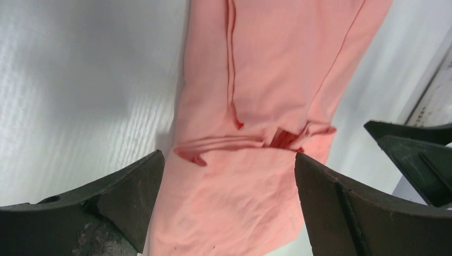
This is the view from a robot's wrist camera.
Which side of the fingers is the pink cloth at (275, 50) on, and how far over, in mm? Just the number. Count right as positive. 45
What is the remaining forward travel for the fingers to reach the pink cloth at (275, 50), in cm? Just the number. 11.9
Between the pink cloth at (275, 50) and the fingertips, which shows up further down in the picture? the fingertips
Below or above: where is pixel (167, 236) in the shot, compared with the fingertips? below
